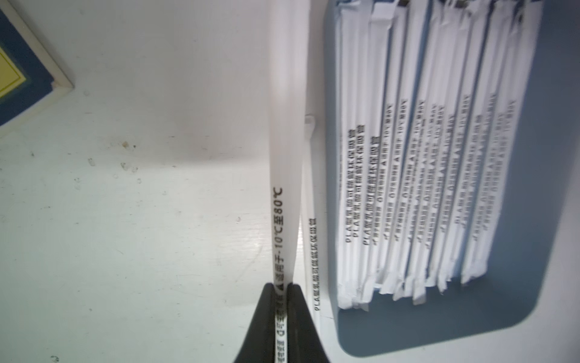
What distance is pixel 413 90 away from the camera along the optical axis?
0.160 m

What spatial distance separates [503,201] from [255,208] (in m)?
0.233

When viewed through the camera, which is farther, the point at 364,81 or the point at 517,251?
the point at 517,251

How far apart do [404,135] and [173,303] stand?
0.240 metres

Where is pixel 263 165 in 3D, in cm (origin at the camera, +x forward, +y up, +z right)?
(16.3, 1.0, -1.9)

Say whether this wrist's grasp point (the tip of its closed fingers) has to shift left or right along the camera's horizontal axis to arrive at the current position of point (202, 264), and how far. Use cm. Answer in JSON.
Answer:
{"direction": "left", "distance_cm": 7.3}

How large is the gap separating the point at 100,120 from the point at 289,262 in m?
0.164

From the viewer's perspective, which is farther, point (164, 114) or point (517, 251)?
point (517, 251)

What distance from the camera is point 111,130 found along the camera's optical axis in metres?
0.145

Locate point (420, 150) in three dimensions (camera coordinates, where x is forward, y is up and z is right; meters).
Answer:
(0.168, 0.022, 0.111)

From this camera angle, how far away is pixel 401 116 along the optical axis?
6.25 inches

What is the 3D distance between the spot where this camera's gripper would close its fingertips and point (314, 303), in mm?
123

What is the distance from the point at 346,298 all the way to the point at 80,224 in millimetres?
236

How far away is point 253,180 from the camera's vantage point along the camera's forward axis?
0.542 ft

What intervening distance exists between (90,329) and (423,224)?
12.07 inches

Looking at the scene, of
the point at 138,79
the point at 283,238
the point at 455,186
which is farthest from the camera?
the point at 455,186

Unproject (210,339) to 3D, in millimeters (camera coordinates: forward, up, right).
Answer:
(194, -143, -73)

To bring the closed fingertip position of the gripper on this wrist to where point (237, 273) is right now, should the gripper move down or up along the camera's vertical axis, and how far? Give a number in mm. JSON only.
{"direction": "down", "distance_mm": 29}

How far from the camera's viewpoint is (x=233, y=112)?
0.152m

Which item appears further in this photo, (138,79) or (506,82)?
(506,82)

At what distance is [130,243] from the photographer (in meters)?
0.164

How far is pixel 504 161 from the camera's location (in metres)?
0.182

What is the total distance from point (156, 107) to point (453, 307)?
305 millimetres

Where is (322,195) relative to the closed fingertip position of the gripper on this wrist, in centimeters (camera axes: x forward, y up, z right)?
(8.0, 3.7, 3.1)

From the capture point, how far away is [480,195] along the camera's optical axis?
189 millimetres

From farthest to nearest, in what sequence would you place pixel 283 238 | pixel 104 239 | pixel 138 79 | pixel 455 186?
1. pixel 455 186
2. pixel 104 239
3. pixel 138 79
4. pixel 283 238

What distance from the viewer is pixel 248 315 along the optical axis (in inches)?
7.61
